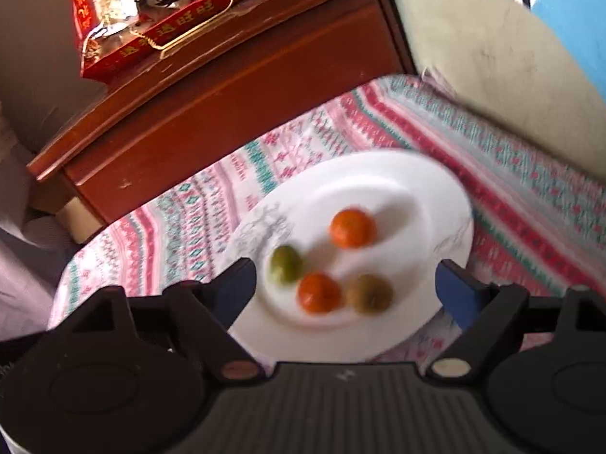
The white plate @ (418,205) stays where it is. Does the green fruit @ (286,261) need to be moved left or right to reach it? Right.
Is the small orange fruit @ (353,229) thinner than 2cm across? No.
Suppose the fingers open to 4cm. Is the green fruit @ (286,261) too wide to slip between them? No.
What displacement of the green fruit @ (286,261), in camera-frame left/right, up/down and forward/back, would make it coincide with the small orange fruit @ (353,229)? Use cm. 4.8cm to the right, 2.4cm up, 0.0cm forward.
